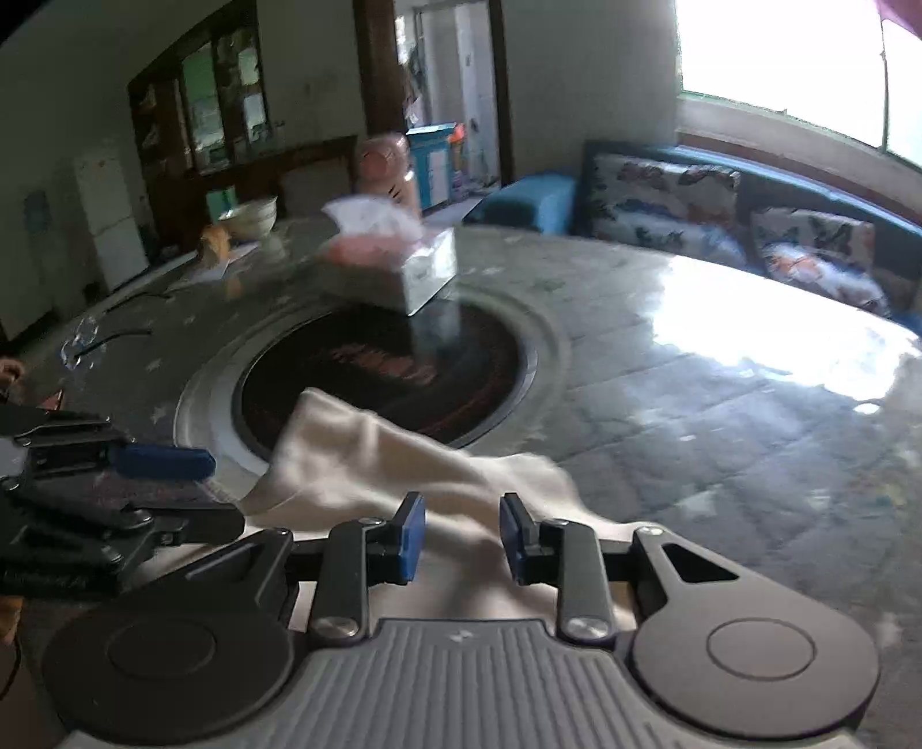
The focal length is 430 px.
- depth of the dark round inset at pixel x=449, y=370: 315 mm
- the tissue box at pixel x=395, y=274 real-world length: 139 mm
